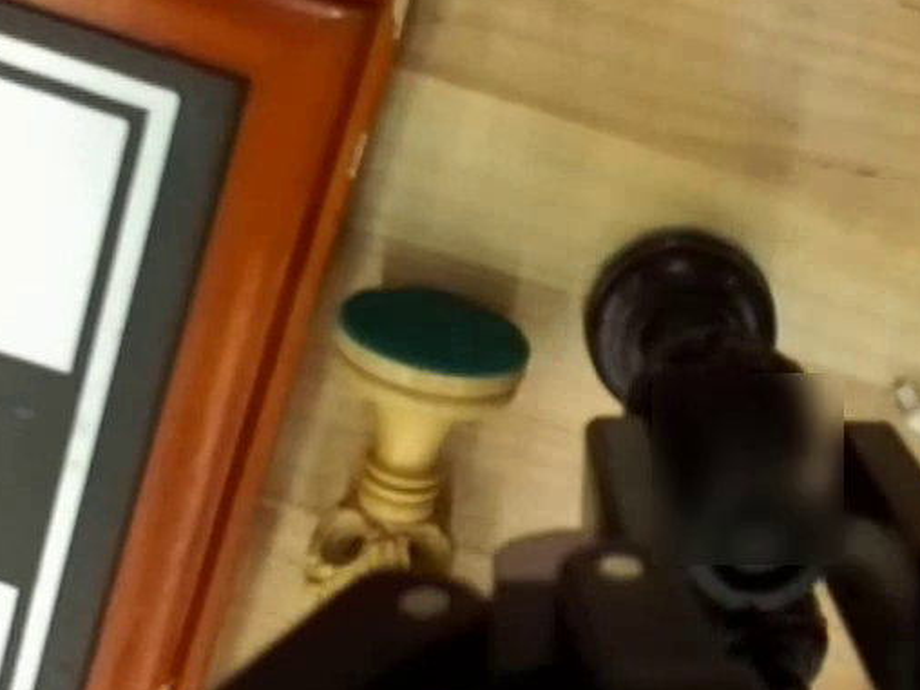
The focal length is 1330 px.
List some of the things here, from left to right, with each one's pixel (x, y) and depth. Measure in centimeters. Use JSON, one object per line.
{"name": "cream chess piece", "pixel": [428, 363], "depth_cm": 19.0}
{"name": "black chess piece", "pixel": [667, 297], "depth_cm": 19.8}

